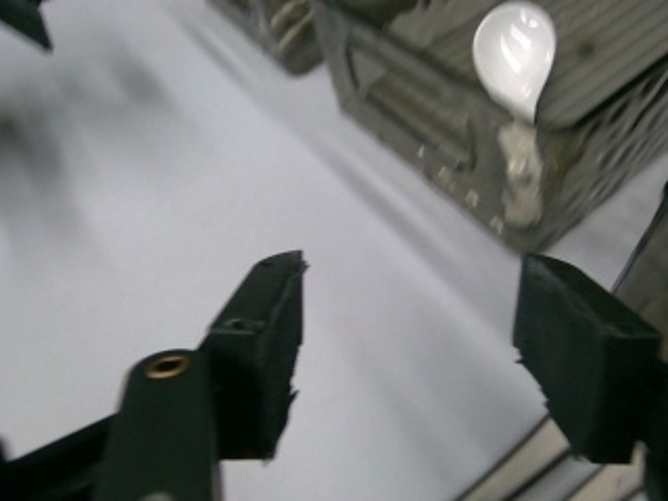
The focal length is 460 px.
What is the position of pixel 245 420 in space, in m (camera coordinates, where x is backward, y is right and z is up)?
(-0.072, -0.014, -0.027)

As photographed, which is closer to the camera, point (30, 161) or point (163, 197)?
point (163, 197)

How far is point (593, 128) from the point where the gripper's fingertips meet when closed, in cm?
8.3

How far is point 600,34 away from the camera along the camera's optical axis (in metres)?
0.26

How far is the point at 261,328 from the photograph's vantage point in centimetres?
7.0

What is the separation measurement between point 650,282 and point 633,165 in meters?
0.08

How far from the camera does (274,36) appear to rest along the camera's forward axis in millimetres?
282

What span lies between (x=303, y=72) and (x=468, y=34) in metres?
0.11

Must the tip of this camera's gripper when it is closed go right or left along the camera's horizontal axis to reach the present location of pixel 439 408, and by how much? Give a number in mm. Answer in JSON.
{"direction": "right", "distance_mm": 24}

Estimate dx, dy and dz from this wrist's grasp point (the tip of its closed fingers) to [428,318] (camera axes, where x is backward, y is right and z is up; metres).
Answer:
(-0.079, 0.024, -0.022)

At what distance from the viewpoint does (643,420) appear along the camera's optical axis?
0.216ft

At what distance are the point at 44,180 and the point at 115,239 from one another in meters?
0.09

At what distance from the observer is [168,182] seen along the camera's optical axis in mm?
276

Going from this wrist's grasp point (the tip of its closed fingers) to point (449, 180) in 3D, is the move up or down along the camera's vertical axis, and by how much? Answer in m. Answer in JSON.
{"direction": "up", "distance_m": 0.039}

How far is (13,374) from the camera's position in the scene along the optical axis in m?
0.23

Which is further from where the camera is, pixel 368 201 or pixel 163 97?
pixel 163 97

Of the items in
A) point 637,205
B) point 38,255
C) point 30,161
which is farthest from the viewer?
point 30,161

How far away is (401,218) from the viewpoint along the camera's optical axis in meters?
0.22

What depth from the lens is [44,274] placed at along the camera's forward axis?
0.26 m

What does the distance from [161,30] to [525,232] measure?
1.108ft

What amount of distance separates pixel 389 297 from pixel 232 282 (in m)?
0.08

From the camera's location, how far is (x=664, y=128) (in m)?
0.18

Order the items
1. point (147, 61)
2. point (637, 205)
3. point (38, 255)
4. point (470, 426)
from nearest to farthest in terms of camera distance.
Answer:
1. point (470, 426)
2. point (637, 205)
3. point (38, 255)
4. point (147, 61)

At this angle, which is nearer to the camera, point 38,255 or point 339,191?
point 339,191

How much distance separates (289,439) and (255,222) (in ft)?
0.37

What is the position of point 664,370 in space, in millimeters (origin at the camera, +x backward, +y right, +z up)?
(-63, 49, -18)

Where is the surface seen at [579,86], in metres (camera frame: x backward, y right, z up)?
(-0.239, 0.134, 0.090)
